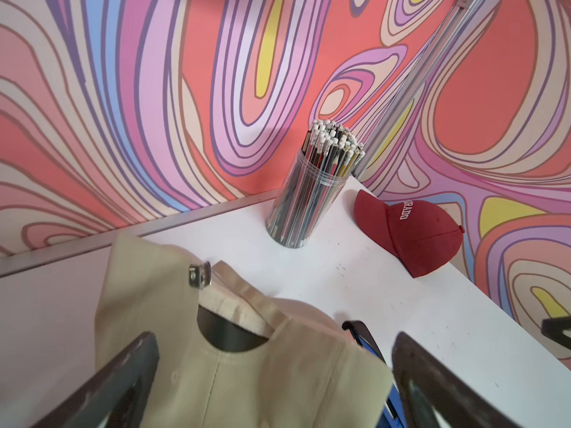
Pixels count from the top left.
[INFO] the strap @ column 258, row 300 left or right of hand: Left.
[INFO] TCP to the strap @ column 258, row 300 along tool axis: 0.124m.
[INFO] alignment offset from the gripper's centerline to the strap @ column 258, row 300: Left: 0.012m; down: 0.107m.
